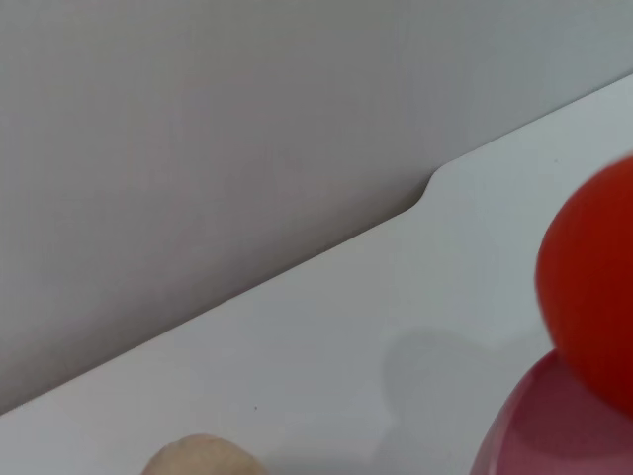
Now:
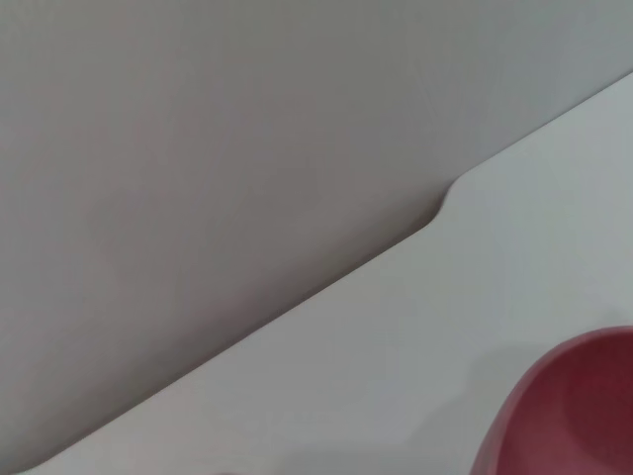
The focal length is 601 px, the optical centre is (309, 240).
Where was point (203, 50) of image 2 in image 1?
out of view
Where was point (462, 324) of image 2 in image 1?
[443, 306]
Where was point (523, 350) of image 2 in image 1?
[504, 335]
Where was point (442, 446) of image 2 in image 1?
[422, 424]
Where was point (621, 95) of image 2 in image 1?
[598, 106]
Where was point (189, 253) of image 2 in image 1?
[170, 206]
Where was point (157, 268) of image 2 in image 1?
[136, 218]
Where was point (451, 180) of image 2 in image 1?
[435, 167]
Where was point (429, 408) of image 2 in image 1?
[410, 385]
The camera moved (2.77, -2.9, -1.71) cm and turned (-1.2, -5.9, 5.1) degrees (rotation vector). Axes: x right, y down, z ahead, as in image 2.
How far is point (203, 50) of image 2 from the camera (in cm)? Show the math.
Same point in image 1: out of view, so can't triangulate
Estimated depth ≈ 29.3 cm
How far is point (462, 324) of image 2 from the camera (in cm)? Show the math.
Same point in image 1: (443, 306)
Lens distortion: small
Corrected for the turn = (443, 306) rotated by (1.2, 5.9, -5.1) degrees = (514, 280)
Parallax in x = 514 - 462 = 52 px
Pixels from centre = 514 - 309 = 205 px
Depth = (focal length * move right - pixels from centre * move ahead) / parallax = (601 * 2.77 - 205 * (-1.71)) / 52 = (1664.77 - (-350.55)) / 52 = 2015.32 / 52 = 38.8 cm
